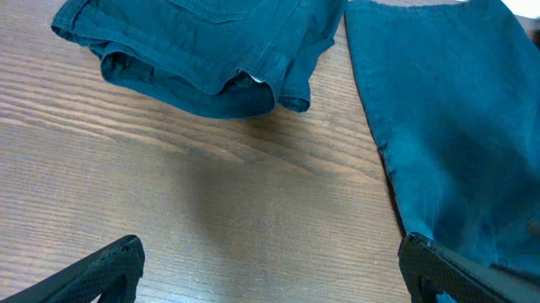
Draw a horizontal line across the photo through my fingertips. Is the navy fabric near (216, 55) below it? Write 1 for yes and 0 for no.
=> 0
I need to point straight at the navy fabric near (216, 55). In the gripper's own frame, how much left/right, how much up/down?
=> 6.2 centimeters to the left, 3.4 centimeters up
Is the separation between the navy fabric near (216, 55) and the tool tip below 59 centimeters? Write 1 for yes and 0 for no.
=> 1
